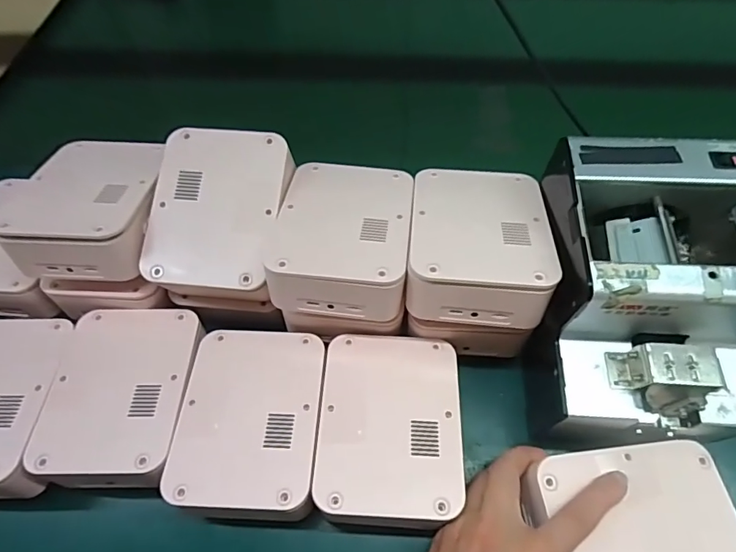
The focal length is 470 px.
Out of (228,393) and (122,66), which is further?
(122,66)

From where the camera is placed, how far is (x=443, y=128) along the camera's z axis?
1.837 feet

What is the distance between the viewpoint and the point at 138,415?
1.098ft

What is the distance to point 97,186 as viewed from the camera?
36.6 centimetres

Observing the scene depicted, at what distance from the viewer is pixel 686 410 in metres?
0.30

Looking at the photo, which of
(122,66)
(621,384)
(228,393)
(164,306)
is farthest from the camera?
(122,66)

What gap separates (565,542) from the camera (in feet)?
0.89

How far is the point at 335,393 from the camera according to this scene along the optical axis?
1.123 ft

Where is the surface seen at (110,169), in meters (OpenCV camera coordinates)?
(-0.207, -0.086, 0.382)

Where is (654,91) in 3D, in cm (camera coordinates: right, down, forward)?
(37.3, -24.0, 61.5)

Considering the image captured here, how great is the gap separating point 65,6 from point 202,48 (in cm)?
20.7

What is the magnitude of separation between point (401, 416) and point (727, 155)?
0.28m

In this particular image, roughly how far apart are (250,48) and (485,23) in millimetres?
425

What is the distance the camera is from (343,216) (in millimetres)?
353

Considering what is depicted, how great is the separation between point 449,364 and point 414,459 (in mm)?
74

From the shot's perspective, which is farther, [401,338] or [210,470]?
[401,338]

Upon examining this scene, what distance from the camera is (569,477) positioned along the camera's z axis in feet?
1.01

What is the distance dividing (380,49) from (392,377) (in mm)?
749

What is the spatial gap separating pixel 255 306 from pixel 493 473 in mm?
215

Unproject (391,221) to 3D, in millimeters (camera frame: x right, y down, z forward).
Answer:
(17, -40, 347)

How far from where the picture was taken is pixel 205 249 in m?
0.35

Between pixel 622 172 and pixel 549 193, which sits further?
pixel 549 193

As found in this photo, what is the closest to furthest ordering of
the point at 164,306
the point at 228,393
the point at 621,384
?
the point at 621,384 < the point at 228,393 < the point at 164,306
